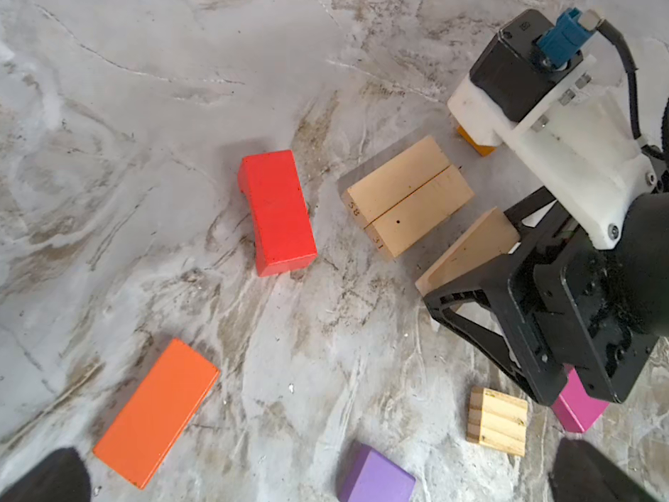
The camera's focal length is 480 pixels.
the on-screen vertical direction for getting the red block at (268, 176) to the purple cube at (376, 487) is down
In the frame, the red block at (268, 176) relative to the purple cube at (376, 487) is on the left.
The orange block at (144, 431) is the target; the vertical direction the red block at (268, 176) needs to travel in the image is down.
